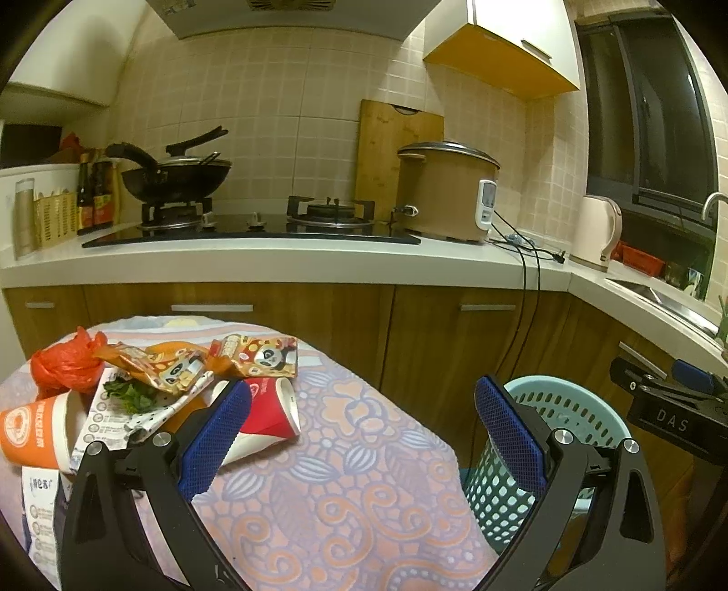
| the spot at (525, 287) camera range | 49.4 cm |
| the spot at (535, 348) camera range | 60.0 cm |
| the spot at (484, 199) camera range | 57.3 cm |
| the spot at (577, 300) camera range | 51.7 cm |
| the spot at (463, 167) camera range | 54.5 cm |
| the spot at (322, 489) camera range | 17.1 cm |
